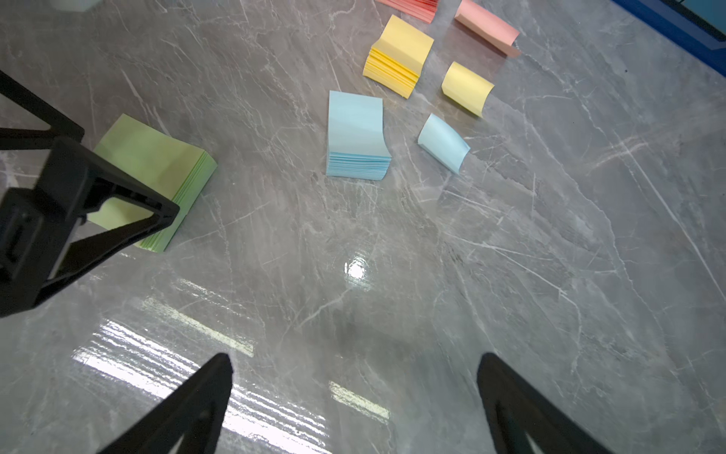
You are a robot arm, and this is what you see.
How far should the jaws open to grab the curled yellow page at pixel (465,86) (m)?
0.051

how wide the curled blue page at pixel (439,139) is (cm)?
3.3

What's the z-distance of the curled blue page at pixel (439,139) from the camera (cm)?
25.3

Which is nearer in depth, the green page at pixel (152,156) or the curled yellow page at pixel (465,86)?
green page

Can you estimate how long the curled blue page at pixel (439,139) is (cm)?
5.1

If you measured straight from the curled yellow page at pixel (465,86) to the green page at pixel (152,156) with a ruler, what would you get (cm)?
30.1

